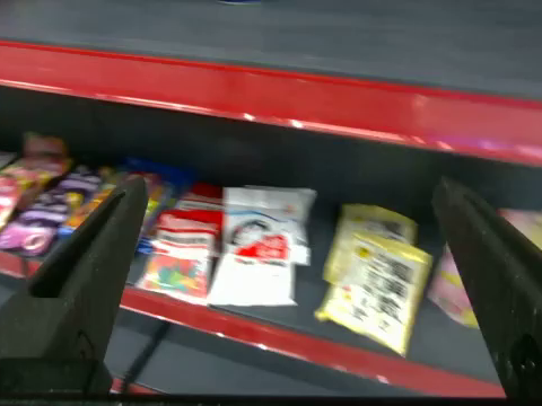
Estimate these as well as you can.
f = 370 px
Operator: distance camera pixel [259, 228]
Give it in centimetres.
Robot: approximately 66 centimetres
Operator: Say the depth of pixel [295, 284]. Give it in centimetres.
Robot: approximately 63 centimetres
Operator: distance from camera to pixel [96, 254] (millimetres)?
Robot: approximately 89 millimetres
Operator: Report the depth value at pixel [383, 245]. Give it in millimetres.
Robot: approximately 657 millimetres
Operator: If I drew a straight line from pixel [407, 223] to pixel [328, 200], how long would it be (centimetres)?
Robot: approximately 16 centimetres
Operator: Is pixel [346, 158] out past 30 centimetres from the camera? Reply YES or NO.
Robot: YES
